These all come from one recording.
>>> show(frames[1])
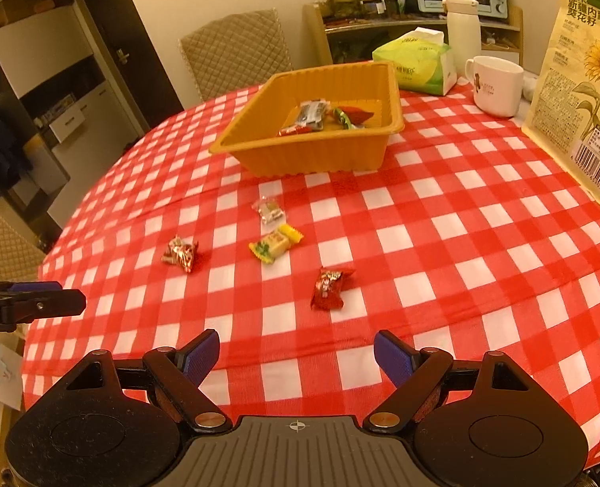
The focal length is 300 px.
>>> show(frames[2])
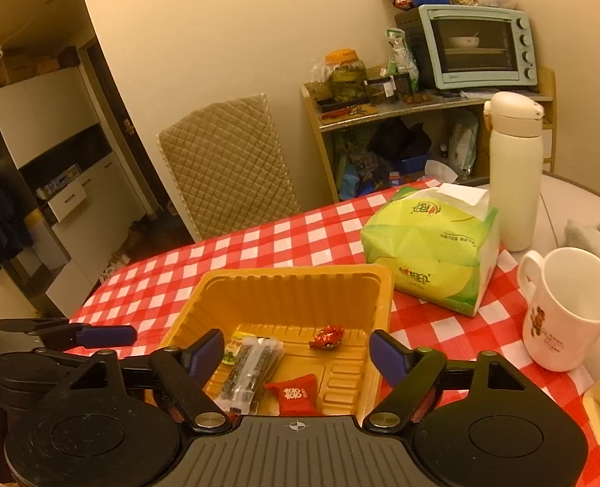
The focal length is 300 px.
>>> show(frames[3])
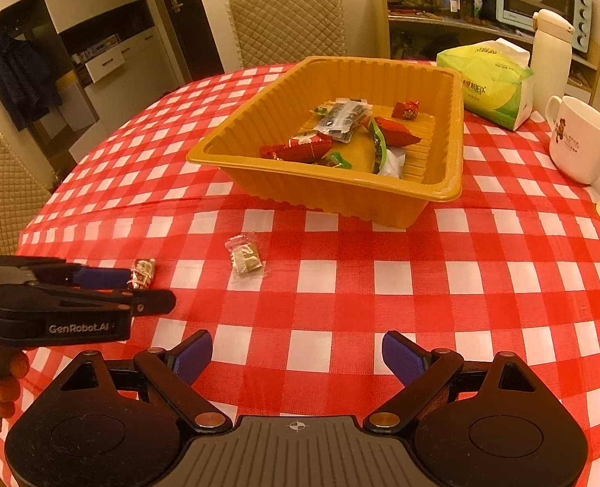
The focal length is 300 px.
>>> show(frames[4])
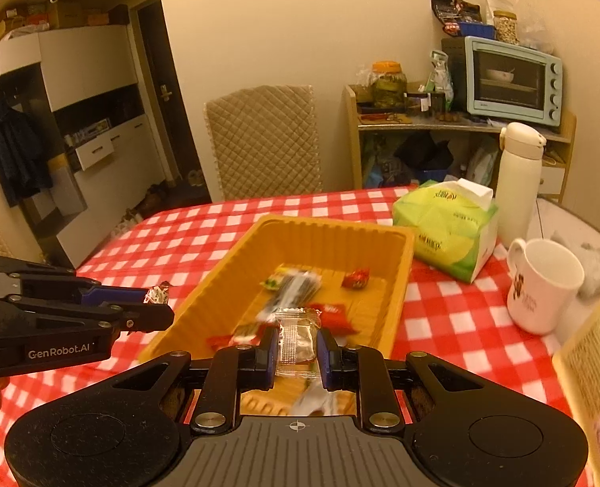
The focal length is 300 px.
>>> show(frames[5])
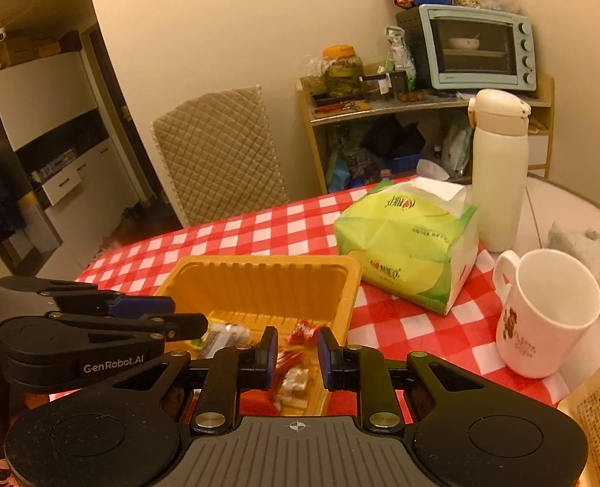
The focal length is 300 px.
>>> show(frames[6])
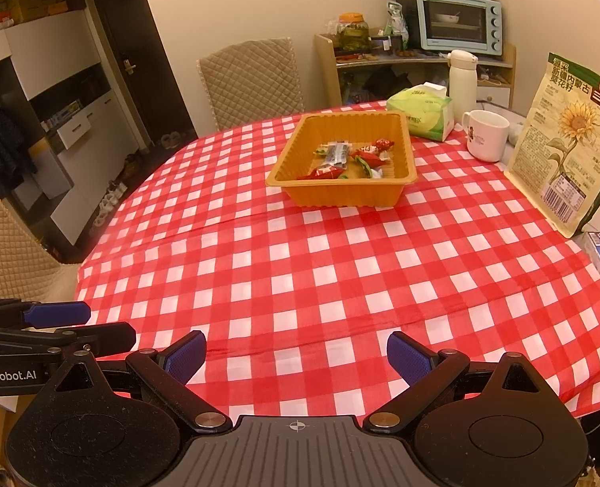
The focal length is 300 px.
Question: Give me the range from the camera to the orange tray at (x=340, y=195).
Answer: 43.6 cm.

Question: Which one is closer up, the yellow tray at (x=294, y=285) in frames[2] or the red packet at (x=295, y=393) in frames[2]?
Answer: The red packet.

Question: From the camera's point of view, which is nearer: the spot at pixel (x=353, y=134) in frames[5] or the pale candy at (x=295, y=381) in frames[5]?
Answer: The pale candy at (x=295, y=381) in frames[5].

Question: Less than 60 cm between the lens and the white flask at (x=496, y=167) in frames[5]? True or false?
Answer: True.

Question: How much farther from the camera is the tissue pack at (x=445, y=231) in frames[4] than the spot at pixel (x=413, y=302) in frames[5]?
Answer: 6.0 cm.

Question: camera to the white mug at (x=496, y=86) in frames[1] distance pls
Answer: 31.8 cm.

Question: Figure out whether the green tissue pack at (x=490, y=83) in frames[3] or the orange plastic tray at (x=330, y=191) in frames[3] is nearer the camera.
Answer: The orange plastic tray.

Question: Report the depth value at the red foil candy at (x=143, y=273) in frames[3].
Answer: 23.3 cm.

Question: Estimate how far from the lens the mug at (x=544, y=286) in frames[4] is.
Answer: 22.0 cm.

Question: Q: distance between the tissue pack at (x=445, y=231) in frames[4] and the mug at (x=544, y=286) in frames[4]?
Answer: 14.6 cm.

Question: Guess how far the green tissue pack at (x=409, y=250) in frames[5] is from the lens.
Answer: 25.4 cm.

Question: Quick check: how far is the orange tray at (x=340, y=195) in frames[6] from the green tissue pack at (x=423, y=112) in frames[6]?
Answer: 30.1 cm.

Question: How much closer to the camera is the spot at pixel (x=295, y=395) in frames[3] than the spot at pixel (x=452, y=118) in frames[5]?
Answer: 80.0 cm.

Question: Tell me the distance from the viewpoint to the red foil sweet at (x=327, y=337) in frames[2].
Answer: 27.5 cm.

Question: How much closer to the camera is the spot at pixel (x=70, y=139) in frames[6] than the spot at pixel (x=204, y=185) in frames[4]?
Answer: 121.7 cm.

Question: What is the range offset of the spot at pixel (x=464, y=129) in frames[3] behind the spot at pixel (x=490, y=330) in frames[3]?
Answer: 14.8 cm.

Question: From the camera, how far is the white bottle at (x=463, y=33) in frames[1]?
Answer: 39.4 cm.

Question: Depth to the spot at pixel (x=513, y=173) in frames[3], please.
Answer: 25.5 cm.

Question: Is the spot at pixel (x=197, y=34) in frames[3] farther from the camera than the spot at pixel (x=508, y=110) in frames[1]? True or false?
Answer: True.

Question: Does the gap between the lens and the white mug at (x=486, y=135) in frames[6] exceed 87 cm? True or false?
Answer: False.

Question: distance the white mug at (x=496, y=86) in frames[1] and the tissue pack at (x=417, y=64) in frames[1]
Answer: 14.5 cm.

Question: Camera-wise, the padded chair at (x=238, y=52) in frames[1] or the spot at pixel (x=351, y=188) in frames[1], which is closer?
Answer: The spot at pixel (x=351, y=188) in frames[1].

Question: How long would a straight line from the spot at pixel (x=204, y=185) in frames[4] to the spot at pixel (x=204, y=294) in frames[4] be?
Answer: 280.3 cm.

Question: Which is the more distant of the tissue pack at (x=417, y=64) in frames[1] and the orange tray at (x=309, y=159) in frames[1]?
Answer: The tissue pack.

